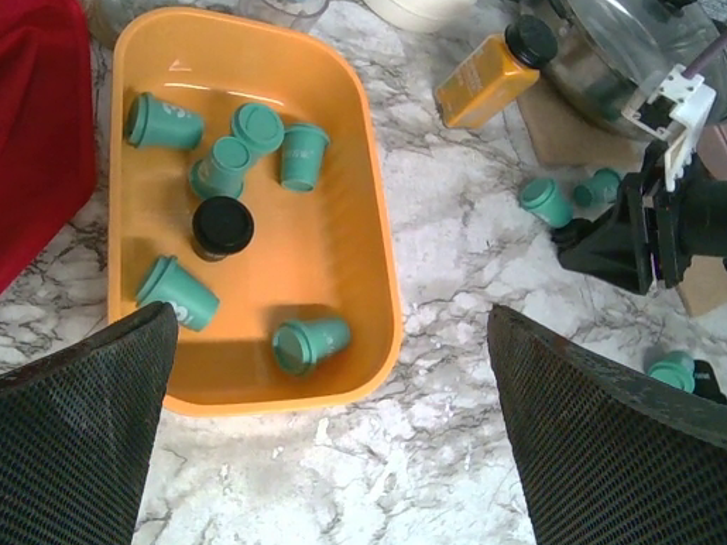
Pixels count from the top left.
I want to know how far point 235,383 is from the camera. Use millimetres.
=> 335 millimetres
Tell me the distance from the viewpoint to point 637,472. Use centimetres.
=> 7.7 centimetres
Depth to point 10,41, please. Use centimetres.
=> 32.5 centimetres
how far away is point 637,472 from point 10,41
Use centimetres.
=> 39.6 centimetres
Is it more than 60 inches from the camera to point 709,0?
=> No
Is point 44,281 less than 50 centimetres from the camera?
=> Yes
